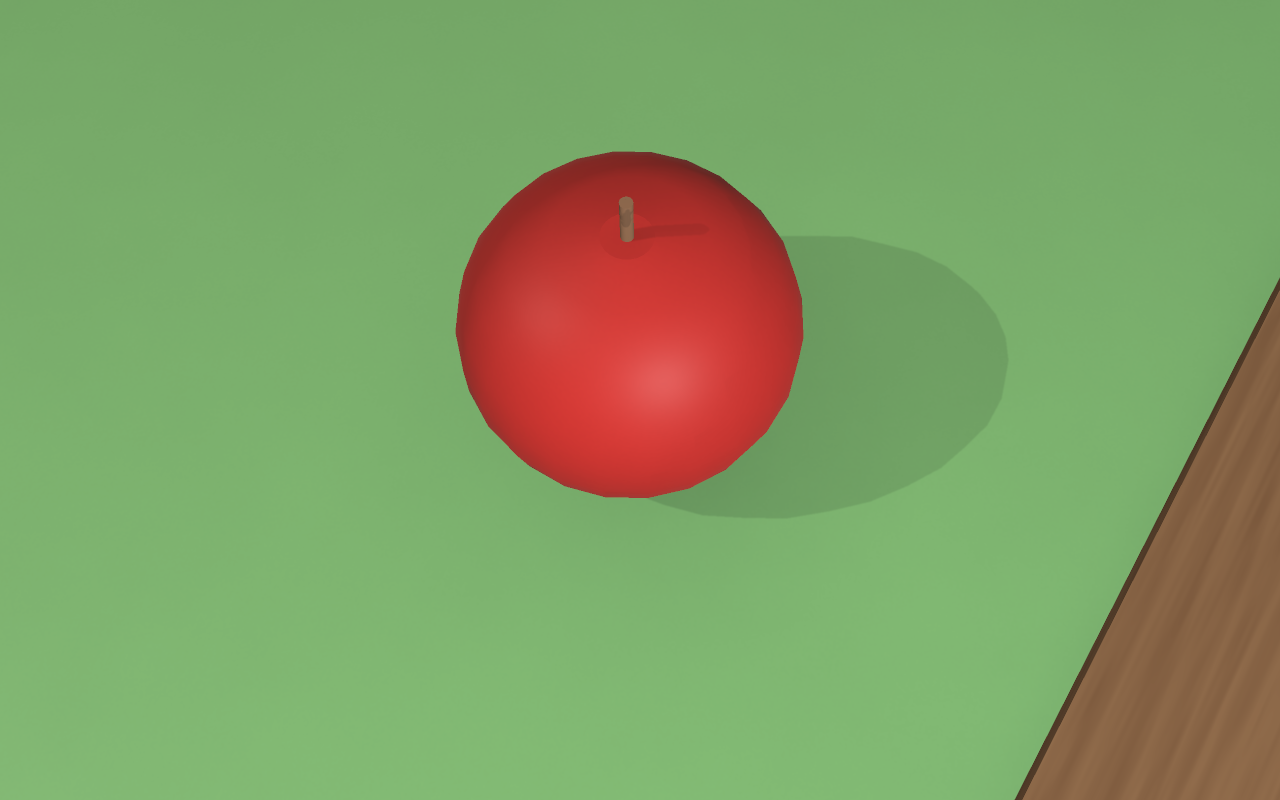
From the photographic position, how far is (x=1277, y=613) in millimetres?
245

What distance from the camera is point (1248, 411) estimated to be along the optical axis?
265mm

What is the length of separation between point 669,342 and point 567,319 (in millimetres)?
18

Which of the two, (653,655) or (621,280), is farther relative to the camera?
(653,655)

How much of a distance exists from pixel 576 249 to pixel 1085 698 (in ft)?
0.43

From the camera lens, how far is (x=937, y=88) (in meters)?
0.32

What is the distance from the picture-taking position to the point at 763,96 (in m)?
0.32

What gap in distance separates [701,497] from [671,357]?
0.191 feet

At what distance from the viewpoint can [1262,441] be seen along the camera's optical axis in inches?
10.33

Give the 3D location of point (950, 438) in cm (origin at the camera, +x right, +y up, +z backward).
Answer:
(6.9, -0.9, -27.2)

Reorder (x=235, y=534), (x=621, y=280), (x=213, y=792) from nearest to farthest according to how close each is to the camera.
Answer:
(x=621, y=280)
(x=213, y=792)
(x=235, y=534)

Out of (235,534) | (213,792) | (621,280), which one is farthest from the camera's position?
(235,534)

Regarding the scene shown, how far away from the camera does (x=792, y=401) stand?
0.907ft

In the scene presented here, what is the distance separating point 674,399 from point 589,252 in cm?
3.0

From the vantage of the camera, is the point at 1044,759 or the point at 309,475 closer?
the point at 1044,759

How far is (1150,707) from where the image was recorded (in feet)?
0.78

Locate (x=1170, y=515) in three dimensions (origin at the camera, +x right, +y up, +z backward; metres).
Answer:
(0.110, -0.024, -0.255)

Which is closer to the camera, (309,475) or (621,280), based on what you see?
(621,280)

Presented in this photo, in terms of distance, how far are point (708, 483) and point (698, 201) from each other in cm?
6.9

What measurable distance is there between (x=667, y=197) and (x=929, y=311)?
0.292 feet

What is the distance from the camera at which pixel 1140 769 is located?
0.23m

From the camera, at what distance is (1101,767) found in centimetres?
23.2

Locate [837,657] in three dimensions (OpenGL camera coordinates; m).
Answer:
(0.040, -0.052, -0.250)
